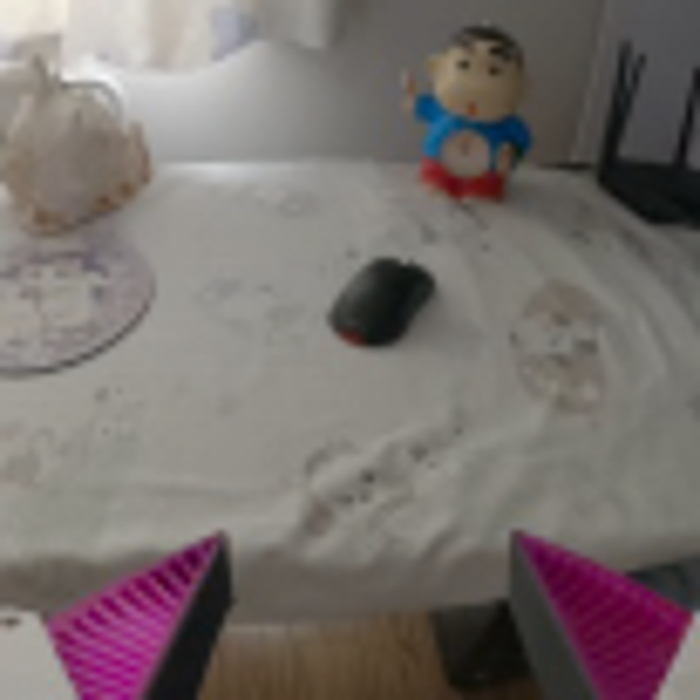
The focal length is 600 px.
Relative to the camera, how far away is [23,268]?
55.4 cm

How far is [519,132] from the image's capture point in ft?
2.229

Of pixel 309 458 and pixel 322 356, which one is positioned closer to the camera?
pixel 309 458

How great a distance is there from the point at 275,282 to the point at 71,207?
264 mm

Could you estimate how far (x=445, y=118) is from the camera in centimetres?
68.5

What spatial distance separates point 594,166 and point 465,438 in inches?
24.65

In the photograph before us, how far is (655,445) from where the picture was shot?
0.443 m

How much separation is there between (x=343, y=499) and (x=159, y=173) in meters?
0.545

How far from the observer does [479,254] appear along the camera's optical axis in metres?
0.638

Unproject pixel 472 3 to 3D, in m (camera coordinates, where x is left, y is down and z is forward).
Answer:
(-0.199, -0.571, 0.850)

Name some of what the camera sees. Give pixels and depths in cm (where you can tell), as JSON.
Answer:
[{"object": "router", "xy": [662, 193], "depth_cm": 75.9}, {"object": "doll", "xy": [479, 112], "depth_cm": 63.5}, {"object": "white patterned tablecloth", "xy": [261, 411], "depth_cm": 44.8}, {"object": "glass jar", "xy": [64, 146]}, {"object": "small dark mouse", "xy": [383, 302], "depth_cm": 52.4}]

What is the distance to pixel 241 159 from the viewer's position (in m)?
1.004

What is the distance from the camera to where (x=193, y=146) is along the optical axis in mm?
977

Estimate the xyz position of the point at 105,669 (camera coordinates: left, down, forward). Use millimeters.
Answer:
(45, 58, 90)

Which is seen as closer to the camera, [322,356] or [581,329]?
[322,356]

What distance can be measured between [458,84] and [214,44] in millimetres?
379

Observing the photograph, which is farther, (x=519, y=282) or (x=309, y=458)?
(x=519, y=282)

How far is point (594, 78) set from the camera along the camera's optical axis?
3.068 feet
